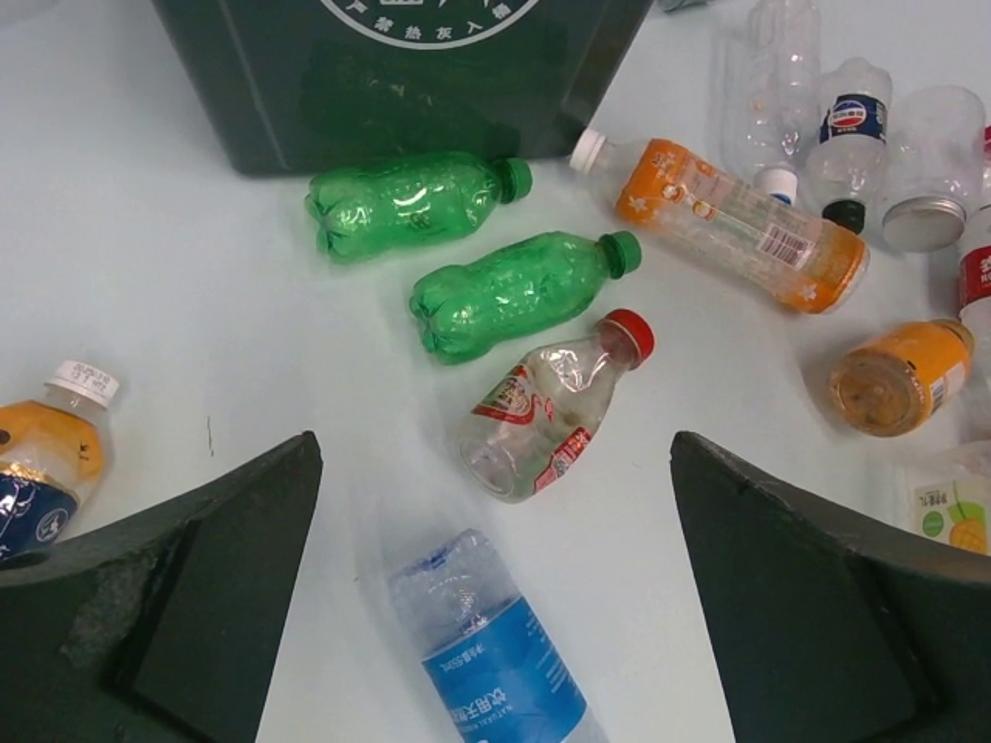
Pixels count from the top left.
Query: To protect a centred gripper from the orange tea bottle @ (658, 186), on which side should a bumper pad go, right or left?
Result: Right
Query: An instruction says 'move ___ from the red cap @ (627, 321) to reach the small orange-filled bottle @ (889, 386)' in the camera's view. Which word would make it wrong, left or right?
Result: Left
Query: Should a planner that only sees the right half of the picture be able to grasp the orange tea bottle @ (658, 186)?
Result: Yes
Query: Which way, left or right, would I slide the gripper in a photo edit to move it away from the red cap @ (627, 321)?
Result: Left
Query: Discarding the one that sits higher in the picture, which of the orange tea bottle @ (658, 186) or the small orange-filled bottle @ (889, 386) is kept?
Result: The small orange-filled bottle
